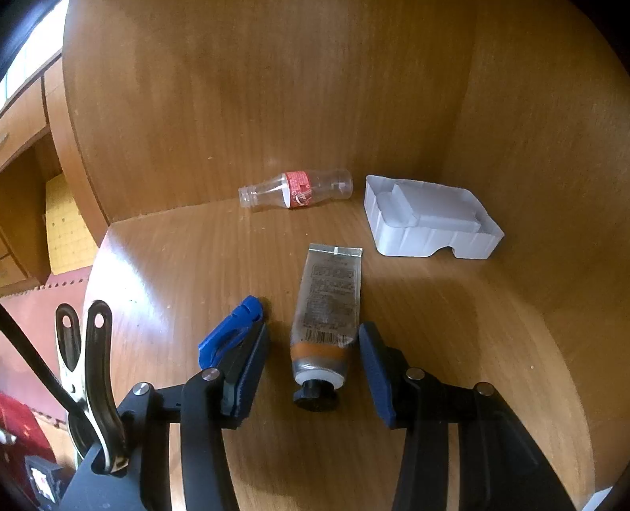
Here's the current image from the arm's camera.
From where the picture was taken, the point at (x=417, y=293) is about 6 in away.
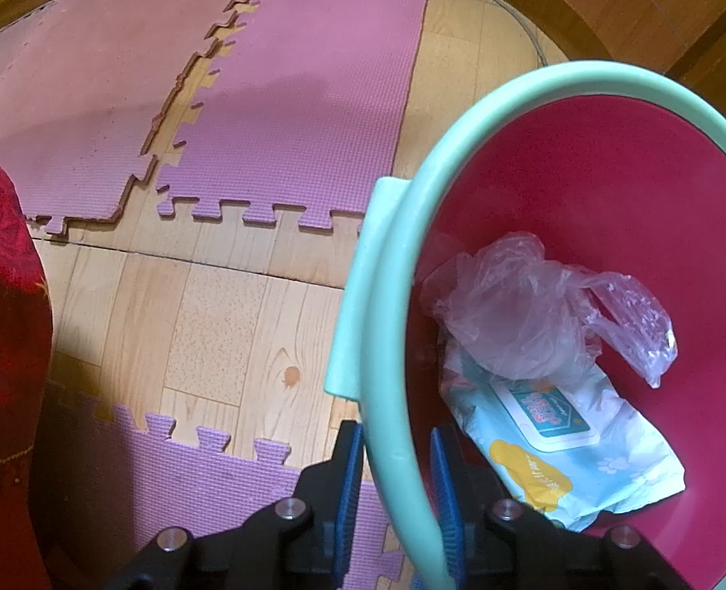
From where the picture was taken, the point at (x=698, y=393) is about 7 in away.
